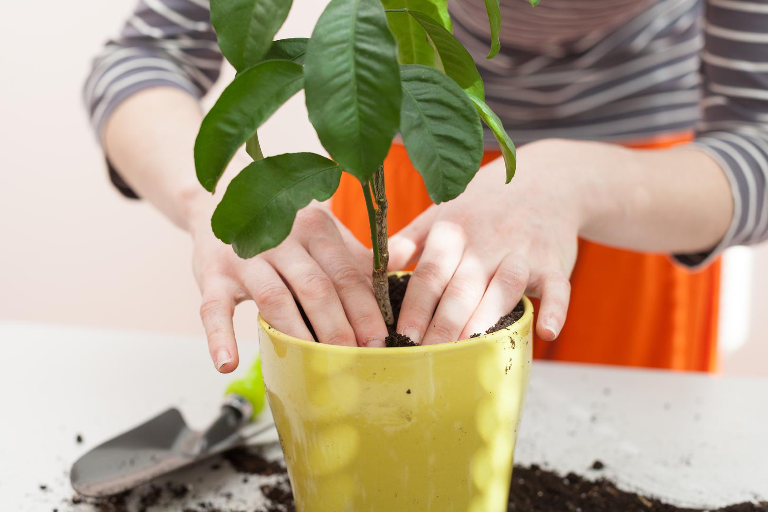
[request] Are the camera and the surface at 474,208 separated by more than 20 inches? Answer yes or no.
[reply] Yes.
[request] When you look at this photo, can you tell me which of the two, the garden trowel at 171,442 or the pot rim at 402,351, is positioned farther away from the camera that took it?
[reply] garden trowel
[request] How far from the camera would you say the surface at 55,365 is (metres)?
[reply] 1.002
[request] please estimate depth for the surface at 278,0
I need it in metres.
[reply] 0.556
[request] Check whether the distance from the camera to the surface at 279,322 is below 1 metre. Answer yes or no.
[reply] Yes.
